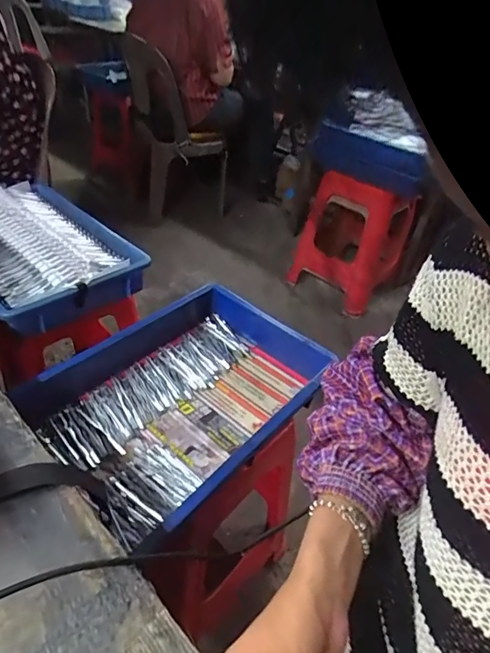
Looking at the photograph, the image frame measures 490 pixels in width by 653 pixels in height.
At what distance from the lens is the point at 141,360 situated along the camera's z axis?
0.71m

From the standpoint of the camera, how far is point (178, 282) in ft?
5.40

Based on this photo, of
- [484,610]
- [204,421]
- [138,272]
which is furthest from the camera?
[138,272]

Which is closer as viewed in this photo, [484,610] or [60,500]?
[484,610]

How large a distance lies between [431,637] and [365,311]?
1487 millimetres

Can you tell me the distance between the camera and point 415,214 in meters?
1.66

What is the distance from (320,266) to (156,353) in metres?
1.14

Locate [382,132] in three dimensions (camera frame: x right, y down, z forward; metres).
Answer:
(0.518, -0.730, 1.609)

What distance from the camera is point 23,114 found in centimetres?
106.7

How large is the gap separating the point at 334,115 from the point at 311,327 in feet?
2.59

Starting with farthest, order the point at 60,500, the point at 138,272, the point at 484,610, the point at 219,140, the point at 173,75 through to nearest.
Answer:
1. the point at 219,140
2. the point at 173,75
3. the point at 138,272
4. the point at 60,500
5. the point at 484,610

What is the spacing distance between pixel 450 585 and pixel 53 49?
274.2cm

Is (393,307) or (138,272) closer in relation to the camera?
(138,272)

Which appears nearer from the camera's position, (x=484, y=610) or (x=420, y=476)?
(x=484, y=610)

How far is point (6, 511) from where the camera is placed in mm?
366

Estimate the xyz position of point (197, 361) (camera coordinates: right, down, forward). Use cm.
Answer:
(-8.1, 6.0, 72.5)

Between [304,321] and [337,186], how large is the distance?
0.51 metres

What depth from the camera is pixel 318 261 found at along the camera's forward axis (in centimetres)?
173.1

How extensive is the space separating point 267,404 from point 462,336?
434 mm

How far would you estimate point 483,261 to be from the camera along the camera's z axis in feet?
0.88

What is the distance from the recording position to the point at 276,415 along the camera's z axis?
1.924 feet

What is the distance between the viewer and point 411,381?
0.34 meters

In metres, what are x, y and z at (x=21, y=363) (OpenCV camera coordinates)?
(-0.541, 0.090, 1.035)
